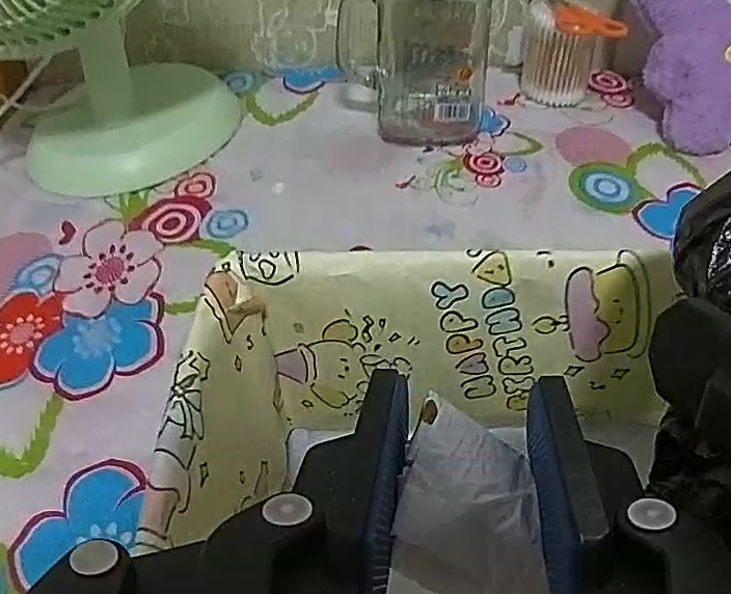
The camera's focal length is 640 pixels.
how about the spot at column 648, row 158, is it farther than 70 cm from the camera
True or false?
False

Tell me the distance from the viewpoint to the spot at column 28, row 279. Answer in centimeters. Tell me briefly.
Roughly 34.7 cm.

Calculate the distance from the spot at column 41, row 341 to the spot at column 28, row 279. Answer in centimeters. Tell me briefly.
Best guess: 5.5 cm.

camera to the spot at column 439, row 109 distance pls
Answer in centimeters. Tell me briefly.
About 40.7 cm.

